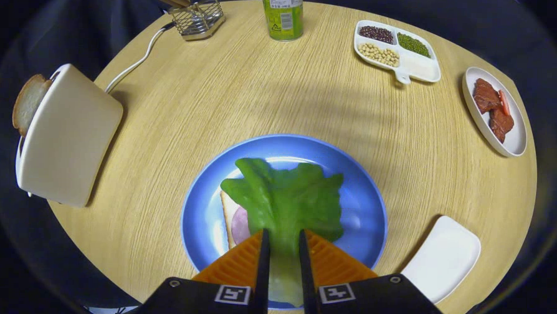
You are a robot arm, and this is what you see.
### Depth estimate for the blue plate at pixel (203, 218), please.
203 millimeters.

### Let me know whether the point at (205, 65) is farther from the camera than 800 millimeters.
Nope.

### Depth check: which is nearer the camera, the leafy greens at pixel (285, 200) or the point at (194, 67)?
The leafy greens at pixel (285, 200).

### Tell me the distance between the camera and the point at (313, 98).
259 millimeters.

### From where the camera sits, does the point at (203, 50) lie nearer than the point at (349, 148)?
Nope.

### Measure how far the leafy greens at pixel (285, 200) and the point at (349, 148) are from each other.
110 millimeters.

